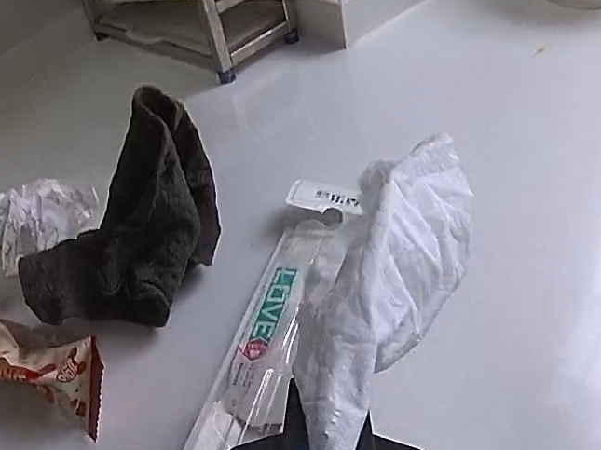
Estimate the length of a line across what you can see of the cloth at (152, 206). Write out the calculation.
Physical size ~ 10.3 cm
Edges: (76, 317), (199, 138)
Apparent size = sqrt((199 - 76)**2 + (317 - 138)**2) = 217 px
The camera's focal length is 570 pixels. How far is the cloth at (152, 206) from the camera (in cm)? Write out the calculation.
Distance = focal length * physical size / apparent size = 570 * 10.3 / 217 = 27.1 cm
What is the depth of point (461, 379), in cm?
23.2
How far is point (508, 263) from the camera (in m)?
0.268
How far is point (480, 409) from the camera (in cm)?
22.2
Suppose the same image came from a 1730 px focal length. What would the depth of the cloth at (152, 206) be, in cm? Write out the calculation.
Distance = focal length * physical size / apparent size = 1730 * 10.3 / 217 = 82.1 cm
